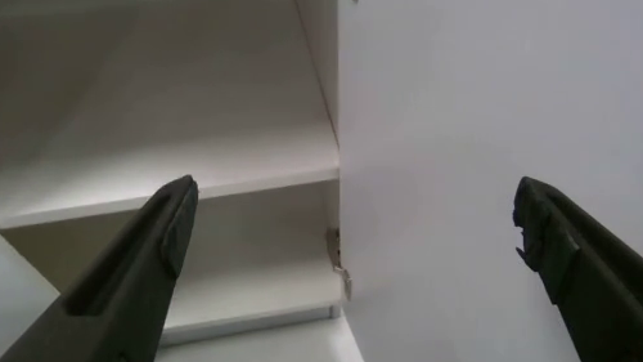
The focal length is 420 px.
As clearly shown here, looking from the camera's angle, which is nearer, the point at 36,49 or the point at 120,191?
the point at 120,191

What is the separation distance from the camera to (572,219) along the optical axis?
97 millimetres

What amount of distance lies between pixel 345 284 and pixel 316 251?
4.50 inches

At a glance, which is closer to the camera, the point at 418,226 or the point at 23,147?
the point at 418,226

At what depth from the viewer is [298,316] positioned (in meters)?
0.726

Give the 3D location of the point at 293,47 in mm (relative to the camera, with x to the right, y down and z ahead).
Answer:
(-39, -185, 590)

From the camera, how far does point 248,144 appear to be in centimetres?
46.6

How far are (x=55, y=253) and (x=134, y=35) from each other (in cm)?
32.7

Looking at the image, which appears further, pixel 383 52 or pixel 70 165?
pixel 70 165

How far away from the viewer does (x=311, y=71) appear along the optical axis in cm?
55.0

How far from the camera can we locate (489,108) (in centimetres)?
17.1

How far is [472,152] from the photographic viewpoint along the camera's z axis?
7.53 inches

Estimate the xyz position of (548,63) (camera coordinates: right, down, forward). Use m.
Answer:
(0.074, -0.038, 0.136)

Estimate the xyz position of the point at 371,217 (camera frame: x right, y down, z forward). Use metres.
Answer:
(0.044, 0.033, 0.376)

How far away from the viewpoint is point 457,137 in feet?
0.661

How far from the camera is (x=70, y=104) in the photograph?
530 mm

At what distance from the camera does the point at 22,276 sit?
1.476 ft

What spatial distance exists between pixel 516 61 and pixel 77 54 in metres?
0.609

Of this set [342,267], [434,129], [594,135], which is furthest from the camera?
[342,267]

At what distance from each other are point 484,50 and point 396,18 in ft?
0.254

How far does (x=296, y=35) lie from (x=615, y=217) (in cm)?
54.5

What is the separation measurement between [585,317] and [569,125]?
0.070 meters

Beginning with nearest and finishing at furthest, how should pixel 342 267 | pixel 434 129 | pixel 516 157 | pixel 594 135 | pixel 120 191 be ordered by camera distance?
pixel 594 135 < pixel 516 157 < pixel 434 129 < pixel 120 191 < pixel 342 267
